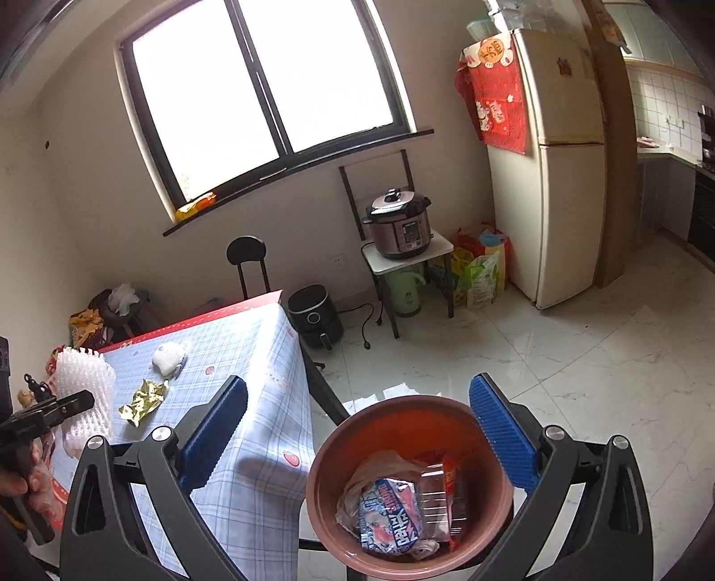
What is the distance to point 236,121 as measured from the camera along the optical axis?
3.856ft

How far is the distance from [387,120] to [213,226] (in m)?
1.152

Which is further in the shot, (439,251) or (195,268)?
(195,268)

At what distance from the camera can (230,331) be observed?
59.8cm

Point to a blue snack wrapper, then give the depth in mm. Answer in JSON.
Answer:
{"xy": [391, 514], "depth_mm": 286}

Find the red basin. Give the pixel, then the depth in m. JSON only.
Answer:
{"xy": [322, 482], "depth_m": 0.305}

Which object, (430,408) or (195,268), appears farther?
(195,268)

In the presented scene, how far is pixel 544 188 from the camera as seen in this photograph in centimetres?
89.2

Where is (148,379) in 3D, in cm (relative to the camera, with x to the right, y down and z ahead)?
(-54.0, 21.5, 54.1)

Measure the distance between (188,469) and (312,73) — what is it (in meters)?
1.656

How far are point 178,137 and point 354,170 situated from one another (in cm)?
104.9

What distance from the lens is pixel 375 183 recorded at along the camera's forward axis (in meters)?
1.372

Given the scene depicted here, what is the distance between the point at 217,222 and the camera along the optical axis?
132.1 centimetres

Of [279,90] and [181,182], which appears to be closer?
[279,90]

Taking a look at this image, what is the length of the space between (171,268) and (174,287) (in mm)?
130

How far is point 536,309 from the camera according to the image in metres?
1.275

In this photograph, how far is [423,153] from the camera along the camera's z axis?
131.3 cm

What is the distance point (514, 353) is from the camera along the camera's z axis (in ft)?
3.694

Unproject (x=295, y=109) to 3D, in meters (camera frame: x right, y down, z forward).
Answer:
(-0.330, -1.014, 1.211)
